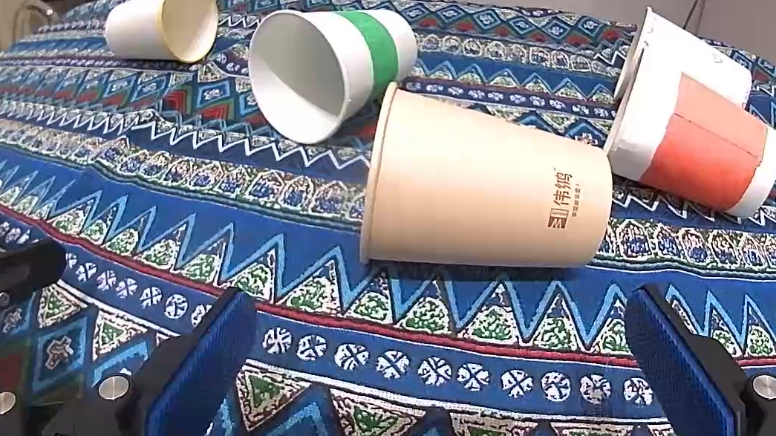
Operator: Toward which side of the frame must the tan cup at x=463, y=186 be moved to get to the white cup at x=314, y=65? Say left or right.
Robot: left
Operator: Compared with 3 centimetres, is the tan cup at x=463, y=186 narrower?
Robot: no
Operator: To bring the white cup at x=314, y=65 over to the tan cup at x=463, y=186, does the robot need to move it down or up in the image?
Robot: down
